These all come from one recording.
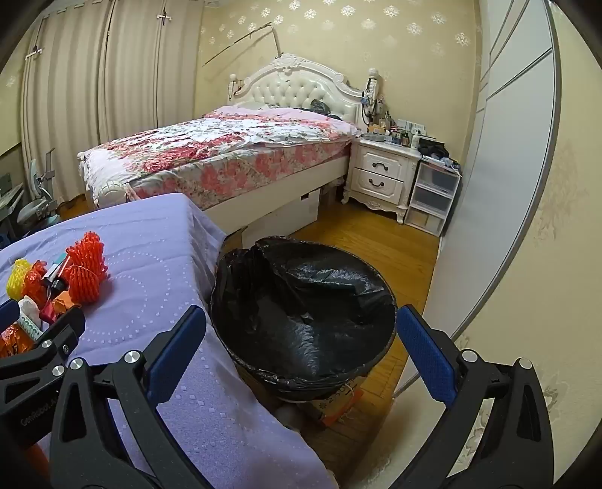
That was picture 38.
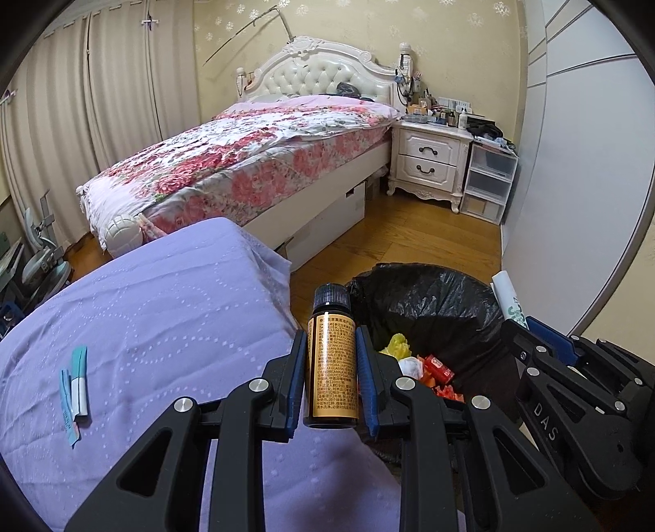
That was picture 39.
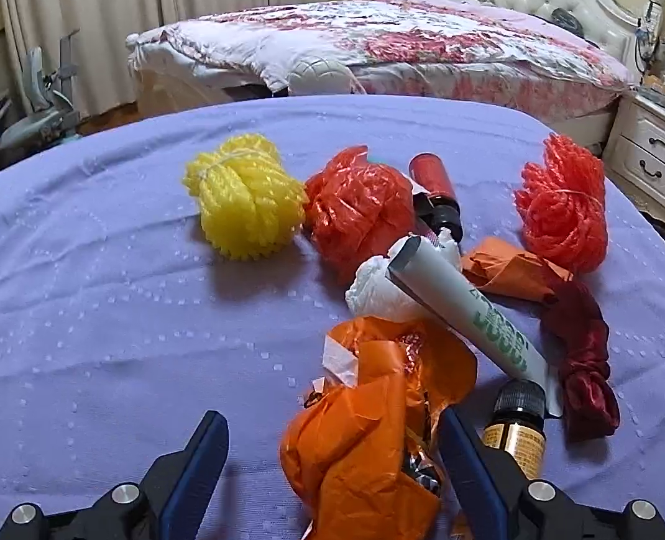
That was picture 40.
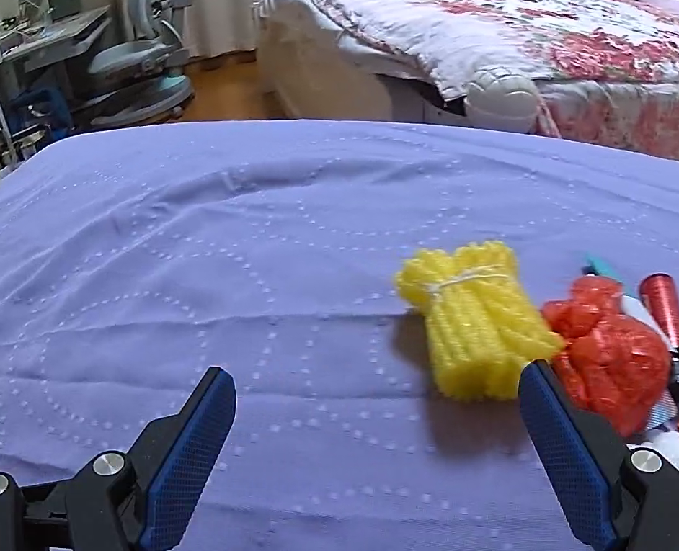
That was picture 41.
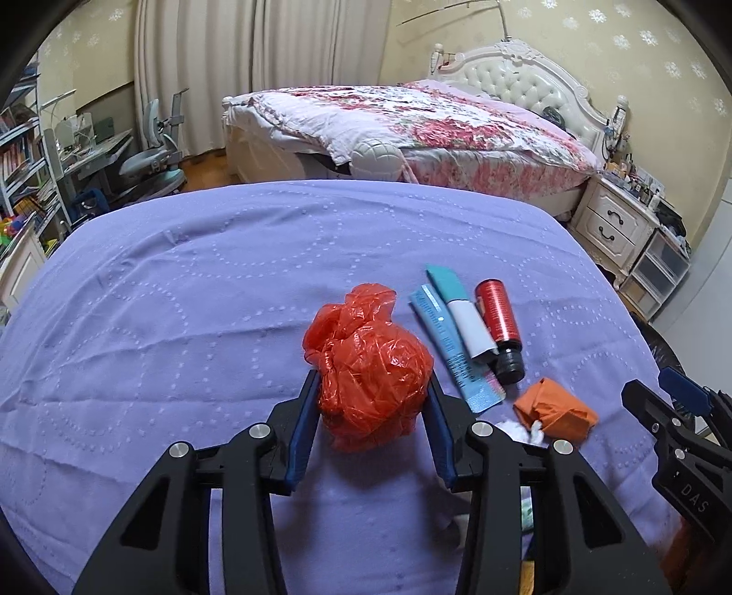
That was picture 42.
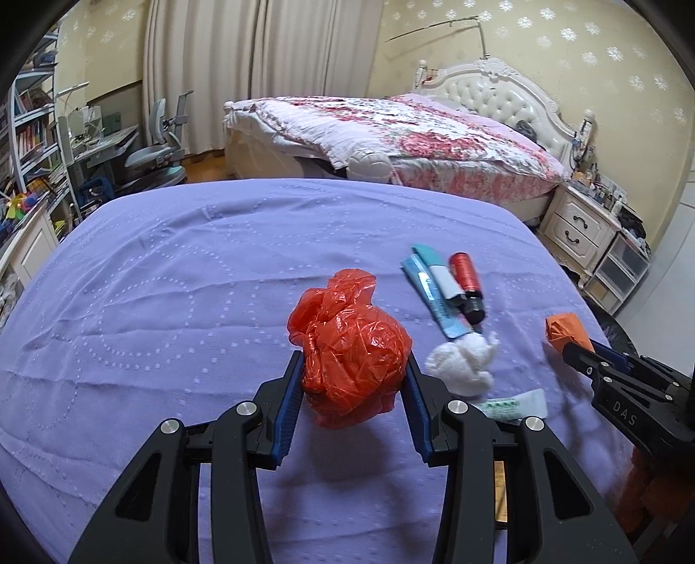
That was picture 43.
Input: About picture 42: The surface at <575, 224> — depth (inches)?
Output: ~55.5 inches
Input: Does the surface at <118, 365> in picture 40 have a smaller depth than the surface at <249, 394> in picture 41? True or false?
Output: true
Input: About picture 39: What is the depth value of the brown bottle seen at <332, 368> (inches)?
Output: ~3.9 inches
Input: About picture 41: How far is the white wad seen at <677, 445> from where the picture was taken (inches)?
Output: ~4.4 inches
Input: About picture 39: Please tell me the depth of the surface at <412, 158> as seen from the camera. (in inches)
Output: ~58.7 inches
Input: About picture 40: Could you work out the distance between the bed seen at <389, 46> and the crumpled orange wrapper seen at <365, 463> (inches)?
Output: ~29.0 inches
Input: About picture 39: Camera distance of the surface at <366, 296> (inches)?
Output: ~13.2 inches
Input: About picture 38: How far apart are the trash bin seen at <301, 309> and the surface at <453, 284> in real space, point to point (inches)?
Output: ~21.4 inches
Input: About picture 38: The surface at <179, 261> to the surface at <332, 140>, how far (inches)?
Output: ~53.1 inches
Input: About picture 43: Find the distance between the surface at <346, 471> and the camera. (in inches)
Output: ~4.8 inches
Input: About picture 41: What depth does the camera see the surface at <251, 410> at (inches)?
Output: ~7.2 inches
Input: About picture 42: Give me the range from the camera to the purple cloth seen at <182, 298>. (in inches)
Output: ~6.9 inches
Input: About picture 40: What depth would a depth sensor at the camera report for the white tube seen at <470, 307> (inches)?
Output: ~4.6 inches
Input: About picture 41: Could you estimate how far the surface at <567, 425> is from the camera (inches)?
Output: ~3.2 inches
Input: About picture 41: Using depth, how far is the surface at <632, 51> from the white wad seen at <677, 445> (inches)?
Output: ~32.6 inches
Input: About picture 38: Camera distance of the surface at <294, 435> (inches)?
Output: ~7.0 inches
